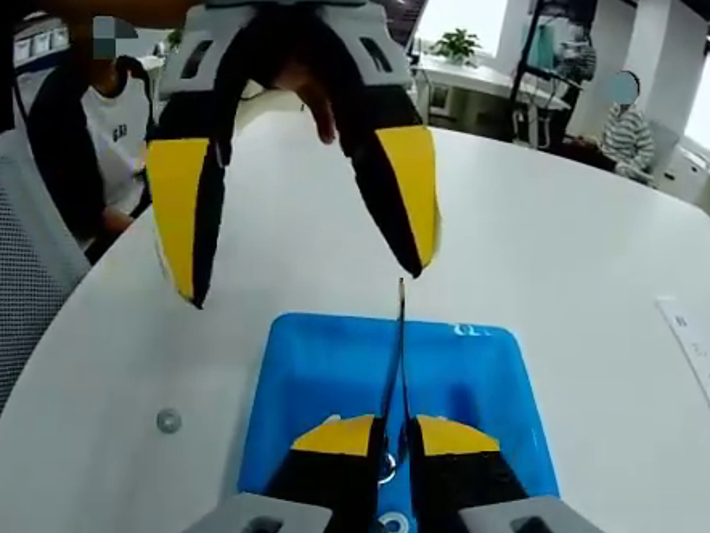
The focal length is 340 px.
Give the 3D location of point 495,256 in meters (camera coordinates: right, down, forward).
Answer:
(0.133, -0.010, 0.303)

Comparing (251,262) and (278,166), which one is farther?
(278,166)

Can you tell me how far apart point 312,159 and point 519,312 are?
12.93 inches

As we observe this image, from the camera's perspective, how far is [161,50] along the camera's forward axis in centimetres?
261.2

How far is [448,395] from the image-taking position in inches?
7.18

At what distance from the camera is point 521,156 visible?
565 mm

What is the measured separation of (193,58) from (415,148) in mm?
91

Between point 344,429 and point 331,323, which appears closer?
point 344,429

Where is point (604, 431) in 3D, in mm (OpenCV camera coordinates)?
(161, 111, 160)

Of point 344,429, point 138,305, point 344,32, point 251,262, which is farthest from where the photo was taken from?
point 251,262

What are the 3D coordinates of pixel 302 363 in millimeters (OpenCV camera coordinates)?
(-28, 51, 172)

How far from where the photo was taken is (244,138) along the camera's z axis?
19.68 inches

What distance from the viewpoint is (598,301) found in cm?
26.2

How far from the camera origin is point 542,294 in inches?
10.40

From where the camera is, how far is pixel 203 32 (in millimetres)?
104

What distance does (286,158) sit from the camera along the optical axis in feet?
1.461

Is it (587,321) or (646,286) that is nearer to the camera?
(587,321)

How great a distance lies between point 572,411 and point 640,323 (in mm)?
151

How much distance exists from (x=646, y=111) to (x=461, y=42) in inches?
89.75

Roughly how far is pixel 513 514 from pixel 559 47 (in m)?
1.932

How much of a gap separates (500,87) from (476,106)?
847mm

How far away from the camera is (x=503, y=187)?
435 mm

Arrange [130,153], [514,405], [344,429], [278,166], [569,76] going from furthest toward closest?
[569,76] → [130,153] → [278,166] → [514,405] → [344,429]
